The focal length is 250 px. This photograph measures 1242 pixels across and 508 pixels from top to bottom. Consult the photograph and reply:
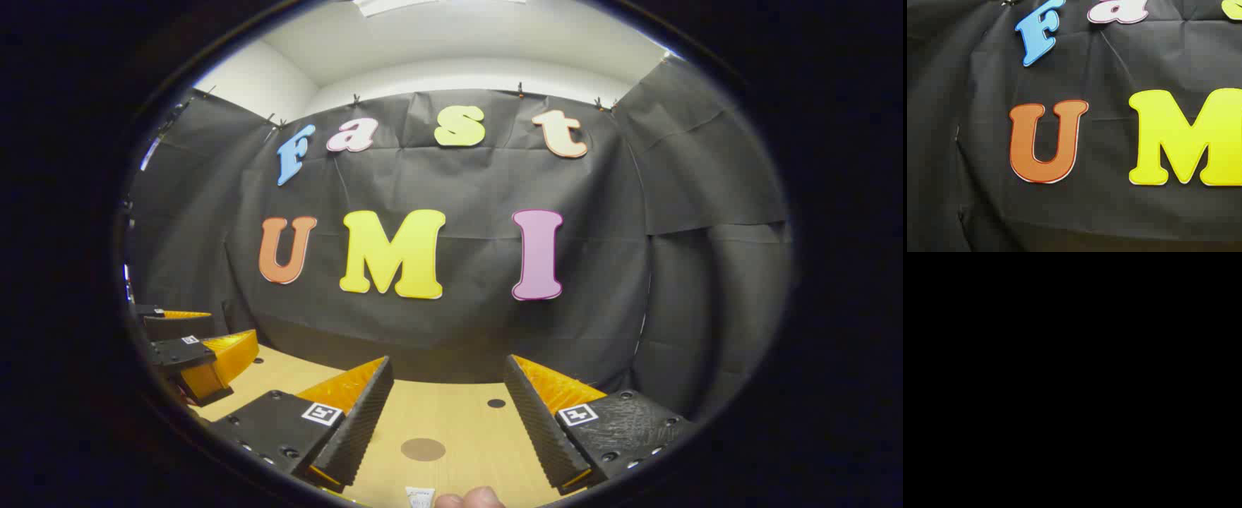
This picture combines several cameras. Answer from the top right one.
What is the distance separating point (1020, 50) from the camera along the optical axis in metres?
0.92

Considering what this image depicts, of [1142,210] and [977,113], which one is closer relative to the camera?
[1142,210]

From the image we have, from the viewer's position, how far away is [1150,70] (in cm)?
68.7

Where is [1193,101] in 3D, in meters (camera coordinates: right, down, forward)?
(0.314, -0.084, 0.612)

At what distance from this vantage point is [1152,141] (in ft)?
2.08

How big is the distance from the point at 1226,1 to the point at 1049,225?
99.6 centimetres

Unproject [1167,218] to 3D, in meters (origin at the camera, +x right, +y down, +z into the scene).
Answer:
(0.232, 0.274, 0.569)

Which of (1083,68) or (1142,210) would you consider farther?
(1083,68)

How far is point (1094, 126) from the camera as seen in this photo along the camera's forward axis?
713mm

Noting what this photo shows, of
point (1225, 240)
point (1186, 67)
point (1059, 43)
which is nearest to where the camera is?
point (1225, 240)

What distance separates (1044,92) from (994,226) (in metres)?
0.52

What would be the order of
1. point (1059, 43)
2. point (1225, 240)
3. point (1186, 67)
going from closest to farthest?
1. point (1225, 240)
2. point (1186, 67)
3. point (1059, 43)

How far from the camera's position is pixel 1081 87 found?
2.512 feet

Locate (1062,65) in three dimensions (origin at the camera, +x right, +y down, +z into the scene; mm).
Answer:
(-51, -226, 817)

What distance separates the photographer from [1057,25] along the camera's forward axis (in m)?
0.87

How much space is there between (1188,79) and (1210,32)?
0.21m

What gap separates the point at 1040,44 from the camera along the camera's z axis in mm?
879

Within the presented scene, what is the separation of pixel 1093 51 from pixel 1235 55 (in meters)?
0.44

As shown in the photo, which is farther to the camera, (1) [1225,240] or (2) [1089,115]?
(2) [1089,115]

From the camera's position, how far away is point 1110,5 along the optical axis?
31.70 inches

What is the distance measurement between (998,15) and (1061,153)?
0.83 meters

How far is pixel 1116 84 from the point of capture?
718 mm

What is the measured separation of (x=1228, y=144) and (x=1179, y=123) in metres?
0.15
